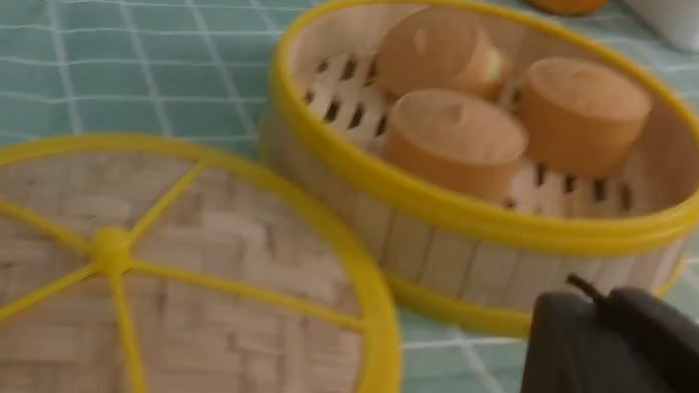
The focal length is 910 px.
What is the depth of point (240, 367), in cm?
31.4
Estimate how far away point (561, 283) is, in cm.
38.0
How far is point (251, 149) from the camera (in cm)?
47.9
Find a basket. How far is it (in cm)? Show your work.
Location: (471, 256)
Opposite edges: (272, 78), (685, 250)
Apparent span = sqrt((685 - 272)**2 + (250 - 78)**2) = 447 px
Actual span ~ 19.7 cm
Distance = focal length * actual span / apparent span = 910 * 19.7 / 447 = 40.1 cm
